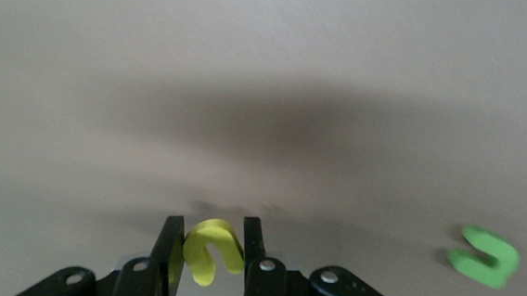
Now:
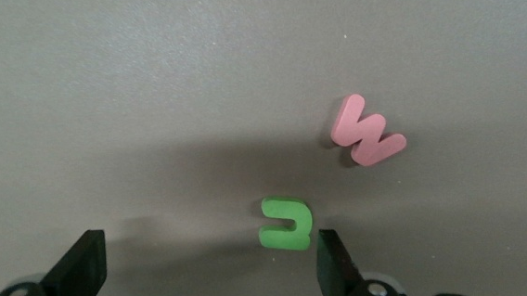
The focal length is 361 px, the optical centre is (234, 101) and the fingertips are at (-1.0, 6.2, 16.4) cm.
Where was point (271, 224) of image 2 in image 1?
[463, 250]
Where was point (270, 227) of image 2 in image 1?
[467, 254]
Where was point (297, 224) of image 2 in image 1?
[500, 264]
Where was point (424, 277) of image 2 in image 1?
out of view
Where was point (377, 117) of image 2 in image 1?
out of view
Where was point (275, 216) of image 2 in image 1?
[480, 248]
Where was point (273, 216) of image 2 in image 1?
[479, 248]
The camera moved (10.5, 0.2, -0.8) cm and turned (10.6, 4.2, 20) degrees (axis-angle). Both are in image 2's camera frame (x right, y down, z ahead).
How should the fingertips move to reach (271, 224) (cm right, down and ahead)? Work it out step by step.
In image 1: (463, 250)
Lens distortion: small
Corrected for the turn = (463, 250) rotated by (-10.6, -4.2, -20) degrees = (492, 235)
Parallax in x = 492 - 271 = 221 px
Pixels from centre = 492 - 234 = 258 px
Depth = (focal length * move right - pixels from centre * move ahead) / parallax = (361 * 10.5 - 258 * (-0.8)) / 221 = (3790.5 - (-206.4)) / 221 = 3996.9 / 221 = 18.1 cm
Right of the camera = (x - centre x) * depth / focal length = (271 - 234) * 18.1 / 361 = 1.9 cm
Down from the camera = (y - centre y) * depth / focal length = (224 - 101) * 18.1 / 361 = 6.2 cm
Offset = (right, down, depth) - fingertips = (1.9, 6.2, 18.1) - (-1.0, 6.2, 16.4) = (2.9, 0.0, 1.7) cm
Between the fingers? no
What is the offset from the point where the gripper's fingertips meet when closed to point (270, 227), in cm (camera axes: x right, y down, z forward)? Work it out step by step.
In image 1: (467, 254)
Lens distortion: small
Corrected for the turn = (467, 254) rotated by (-10.6, -4.2, -20) degrees = (497, 237)
Parallax in x = 497 - 270 = 227 px
Pixels from centre = 497 - 234 = 263 px
Depth = (focal length * move right - pixels from centre * move ahead) / parallax = (361 * 10.5 - 263 * (-0.8)) / 227 = (3790.5 - (-210.4)) / 227 = 4000.9 / 227 = 17.6 cm
Right of the camera = (x - centre x) * depth / focal length = (270 - 234) * 17.6 / 361 = 1.8 cm
Down from the camera = (y - centre y) * depth / focal length = (227 - 101) * 17.6 / 361 = 6.1 cm
Offset = (right, down, depth) - fingertips = (1.8, 6.1, 17.6) - (-1.0, 6.2, 16.4) = (2.8, -0.1, 1.2) cm
Between the fingers? maybe
